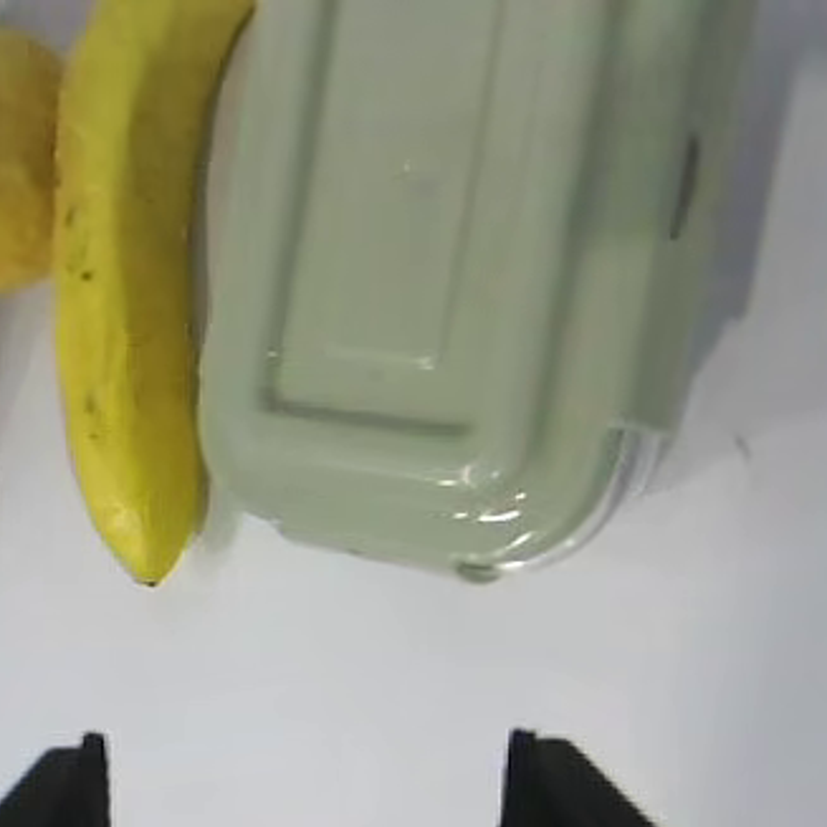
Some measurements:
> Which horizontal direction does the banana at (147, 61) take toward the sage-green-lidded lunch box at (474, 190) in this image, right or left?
right
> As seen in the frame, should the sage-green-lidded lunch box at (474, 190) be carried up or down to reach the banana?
up
